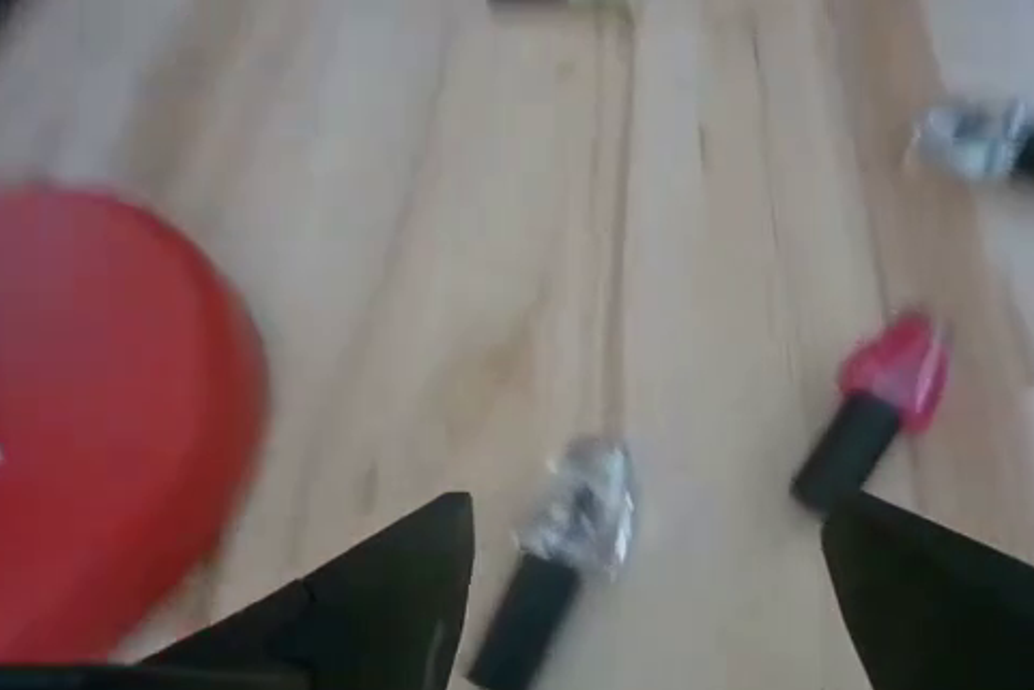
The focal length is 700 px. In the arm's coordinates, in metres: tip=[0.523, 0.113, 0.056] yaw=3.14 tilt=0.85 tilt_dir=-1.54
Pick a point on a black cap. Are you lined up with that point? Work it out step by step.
Black cap: pixel (553, 572)
Where the gripper would land, going straight down: (648, 607)
Error right in the image ~ -0.022 m
Error up in the image ~ 0.006 m
Image right, in the arm's axes = (cos(yaw), sin(yaw)) = (cos(3.14), sin(3.14)) = (-1.000, 0.002)
Image up, in the arm's axes = (-sin(yaw), cos(yaw)) = (-0.002, -1.000)
Move = error right * image right + error up * image up = -0.022 * (-1.000, 0.002) + 0.006 * (-0.002, -1.000) = (0.022, -0.006) m
Goal = tip + move = (0.523, 0.113) + (0.022, -0.006) = (0.545, 0.107) m
Distance to move = sqrt(0.022**2 + (-0.006)**2) = 0.023 m
Lined up (within 0.02 m)? 0.023 >= 0.02, so no
